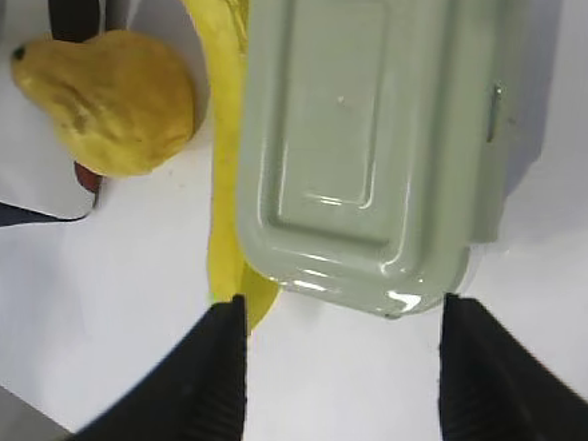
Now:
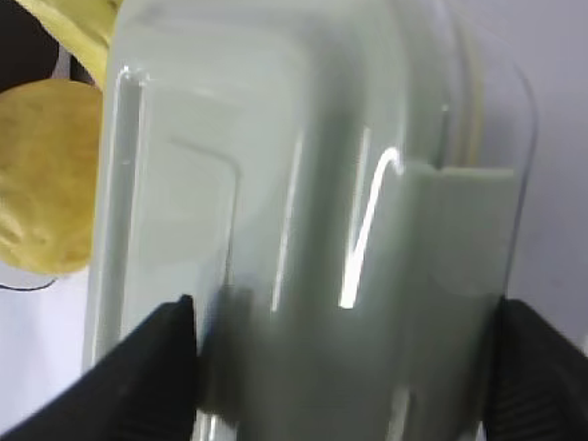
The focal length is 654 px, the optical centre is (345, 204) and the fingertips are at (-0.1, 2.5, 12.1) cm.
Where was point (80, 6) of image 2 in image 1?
out of view
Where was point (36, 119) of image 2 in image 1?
[124, 54]
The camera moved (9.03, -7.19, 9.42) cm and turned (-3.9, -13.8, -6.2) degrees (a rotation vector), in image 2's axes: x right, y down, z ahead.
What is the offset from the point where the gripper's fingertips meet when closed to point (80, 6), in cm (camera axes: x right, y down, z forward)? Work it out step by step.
Same point in image 1: out of view, so can't triangulate
Depth by eye ≈ 17.8 cm
Right of the camera = (x - centre x) * depth / focal length = (80 - 345) * 17.8 / 654 = -7.2 cm
Down from the camera = (y - centre y) * depth / focal length = (6 - 204) * 17.8 / 654 = -5.4 cm
Offset = (right, down, depth) - fingertips = (-7.2, -5.4, 17.8) - (-0.1, 2.5, 12.1) = (-7.1, -7.9, 5.7) cm
Between the fingers? no
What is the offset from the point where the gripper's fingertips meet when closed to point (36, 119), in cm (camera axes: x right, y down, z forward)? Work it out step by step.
Same point in image 1: (124, 54)
Lens distortion: small
Corrected for the turn = (124, 54) rotated by (3.9, 13.8, 6.2) degrees = (306, 0)
Shift in x = 306 - 36 = 270 px
Pixels from centre = 306 - 345 = -39 px
Depth = (focal length * move right - pixels from centre * move ahead) / shift = (654 * 9.03 - (-39) * 9.42) / 270 = (5905.62 - (-367.38)) / 270 = 6273 / 270 = 23.2 cm
Right of the camera = (x - centre x) * depth / focal length = (36 - 345) * 23.2 / 654 = -11.0 cm
Down from the camera = (y - centre y) * depth / focal length = (119 - 204) * 23.2 / 654 = -3.0 cm
Offset = (right, down, depth) - fingertips = (-11.0, -3.0, 23.2) - (-0.1, 2.5, 12.1) = (-10.9, -5.5, 11.1) cm
Between the fingers? no
